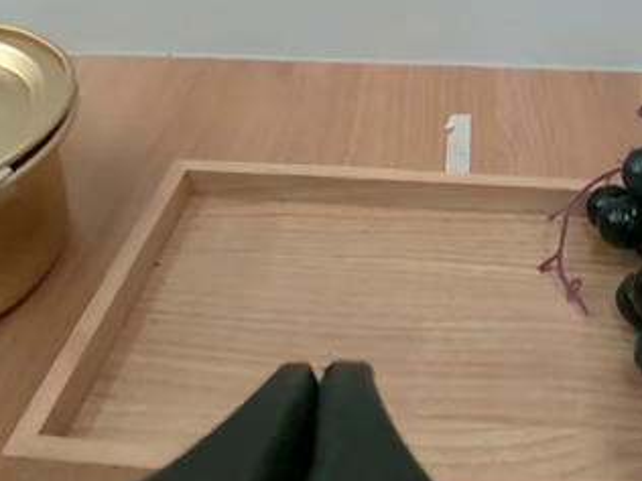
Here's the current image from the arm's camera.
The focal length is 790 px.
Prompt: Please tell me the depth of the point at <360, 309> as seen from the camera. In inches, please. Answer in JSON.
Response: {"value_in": 12.2}

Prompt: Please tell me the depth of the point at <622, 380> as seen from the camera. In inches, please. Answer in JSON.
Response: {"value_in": 10.7}

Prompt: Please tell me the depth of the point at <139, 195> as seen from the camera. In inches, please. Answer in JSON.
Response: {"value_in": 15.5}

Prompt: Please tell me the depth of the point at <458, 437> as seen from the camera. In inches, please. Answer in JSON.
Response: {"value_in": 10.3}

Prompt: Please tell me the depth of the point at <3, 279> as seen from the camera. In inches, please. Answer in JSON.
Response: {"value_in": 12.6}

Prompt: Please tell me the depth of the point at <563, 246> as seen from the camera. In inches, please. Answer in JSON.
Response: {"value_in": 12.3}

